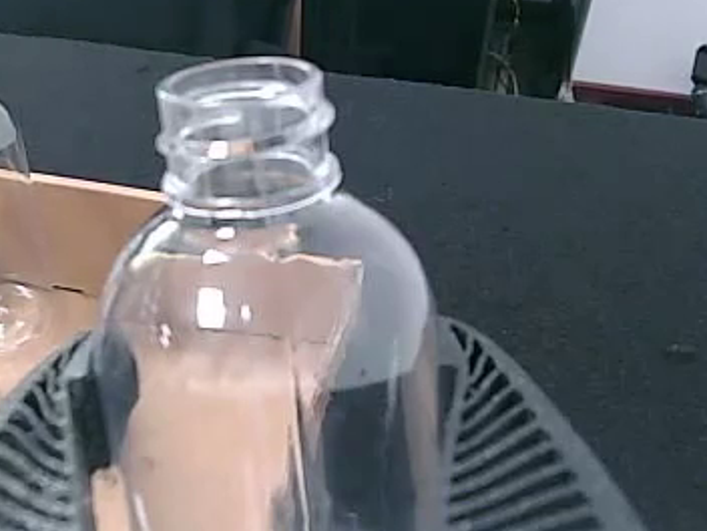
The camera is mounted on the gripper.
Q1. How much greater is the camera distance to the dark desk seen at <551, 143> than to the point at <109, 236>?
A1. 11.5 centimetres

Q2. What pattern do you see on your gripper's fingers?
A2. Rows of parallel ridges

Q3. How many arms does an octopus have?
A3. Eight arms

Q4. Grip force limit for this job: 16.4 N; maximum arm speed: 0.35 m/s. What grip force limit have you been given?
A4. My grip force limit is 16.4 N.

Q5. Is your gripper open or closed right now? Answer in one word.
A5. Open

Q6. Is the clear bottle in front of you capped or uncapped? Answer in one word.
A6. Uncapped

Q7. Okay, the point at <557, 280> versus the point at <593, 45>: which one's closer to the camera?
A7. The point at <557, 280>

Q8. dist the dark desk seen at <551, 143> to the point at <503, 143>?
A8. 2.3 centimetres

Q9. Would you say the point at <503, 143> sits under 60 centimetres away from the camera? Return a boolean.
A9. True

